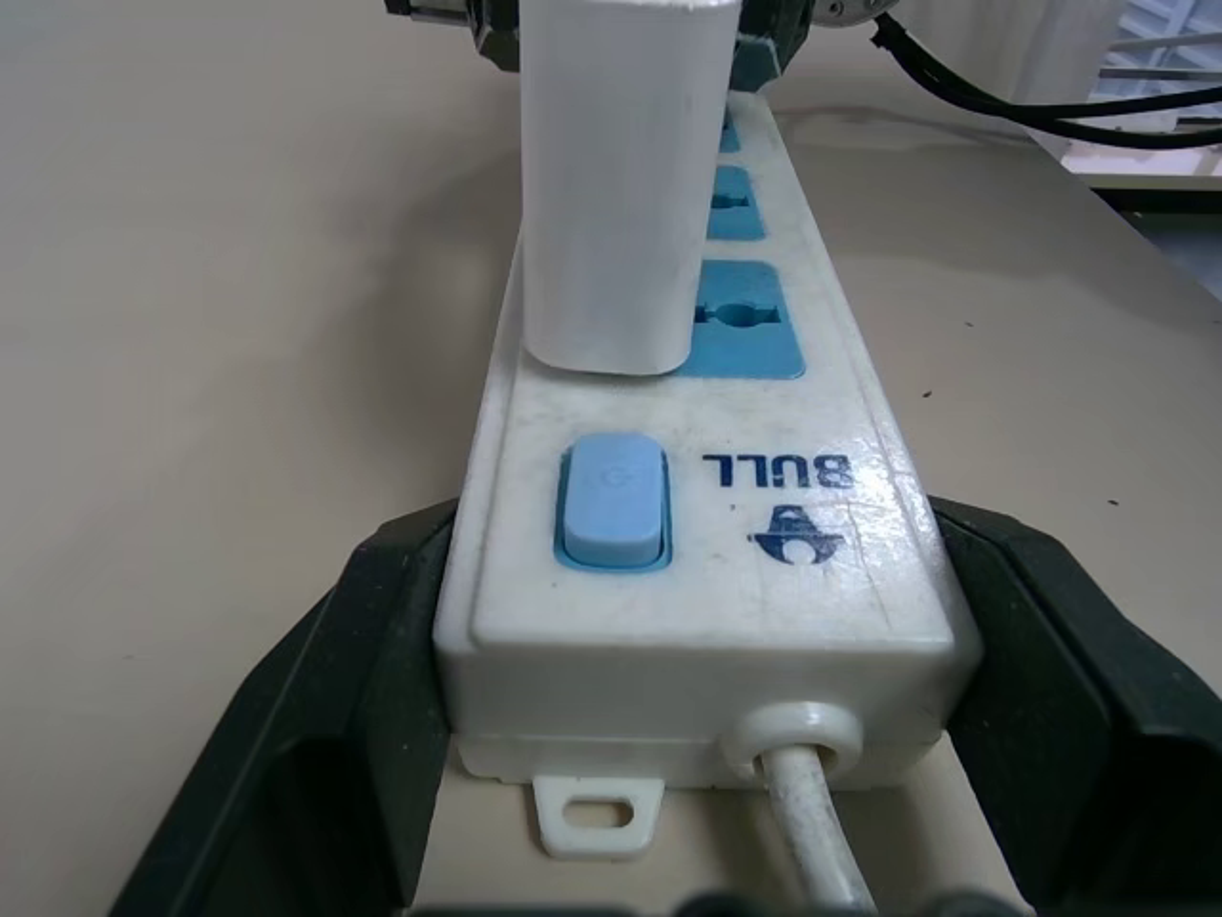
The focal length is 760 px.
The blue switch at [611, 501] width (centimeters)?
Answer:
1.2 cm
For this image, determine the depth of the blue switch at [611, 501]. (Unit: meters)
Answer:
0.084 m
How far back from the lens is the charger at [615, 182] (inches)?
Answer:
3.3 in
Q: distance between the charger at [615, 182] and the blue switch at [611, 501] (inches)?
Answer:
1.4 in
